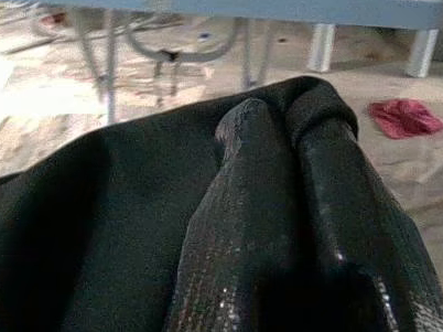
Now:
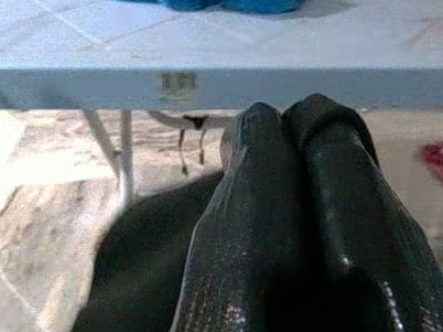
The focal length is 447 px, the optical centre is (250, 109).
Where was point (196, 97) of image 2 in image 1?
[171, 2]
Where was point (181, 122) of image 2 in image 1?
[159, 56]
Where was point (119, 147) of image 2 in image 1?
[104, 73]
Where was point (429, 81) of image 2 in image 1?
[329, 4]
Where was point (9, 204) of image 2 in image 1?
[0, 130]
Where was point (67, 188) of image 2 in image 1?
[53, 119]
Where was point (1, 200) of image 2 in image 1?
out of view
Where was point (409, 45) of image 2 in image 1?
out of view
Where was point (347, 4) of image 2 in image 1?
out of view
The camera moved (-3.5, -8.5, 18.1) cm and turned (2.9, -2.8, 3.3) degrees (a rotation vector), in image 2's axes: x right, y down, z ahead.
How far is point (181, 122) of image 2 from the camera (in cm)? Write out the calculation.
In image 1: (159, 56)
Lens distortion: small
Without the rotation = (159, 56) rotated by (-2.9, 2.8, -3.3) degrees = (180, 84)
Parallax in y = 84 − 122 = -38 px
Pixels from centre = 84 − 109 = -25 px
Depth = (focal length × move down − pixels from centre × move ahead) / parallax = (447 × (-8.5) − (-25) × 18.1) / (-38) = (-3799.5 − (-452.5)) / (-38) = -3347 / (-38) = 88.1 cm
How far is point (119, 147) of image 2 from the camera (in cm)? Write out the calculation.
In image 1: (104, 73)
Lens distortion: small
Without the rotation = (104, 73) rotated by (-2.9, 2.8, -3.3) degrees = (127, 104)
Parallax in y = 104 − 147 = -43 px
Pixels from centre = 104 − 109 = -5 px
Depth = (focal length × move down − pixels from centre × move ahead) / parallax = (447 × (-8.5) − (-5) × 18.1) / (-43) = (-3799.5 − (-90.5)) / (-43) = -3709 / (-43) = 86.3 cm
